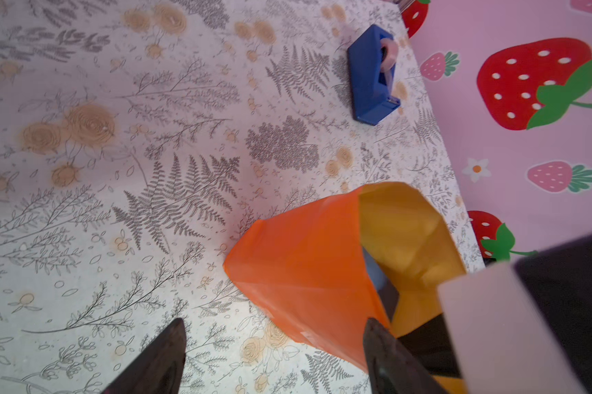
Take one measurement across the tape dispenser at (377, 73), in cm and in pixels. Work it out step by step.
Physical span ≈ 7.7 cm
Edges: (350, 77), (393, 72)
Span in pixels = √((393 − 350)² + (77 − 72)²) = 43 px
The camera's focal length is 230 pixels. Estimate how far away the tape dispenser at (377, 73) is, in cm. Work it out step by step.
Distance from the camera = focal length × physical span ÷ span in pixels = 230 × 7.7 ÷ 43 = 41.2 cm
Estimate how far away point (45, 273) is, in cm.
20.4
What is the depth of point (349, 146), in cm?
42.3
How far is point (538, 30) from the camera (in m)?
0.466
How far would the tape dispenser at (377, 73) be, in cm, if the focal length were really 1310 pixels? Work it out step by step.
Distance from the camera = focal length × physical span ÷ span in pixels = 1310 × 7.7 ÷ 43 = 234.6 cm
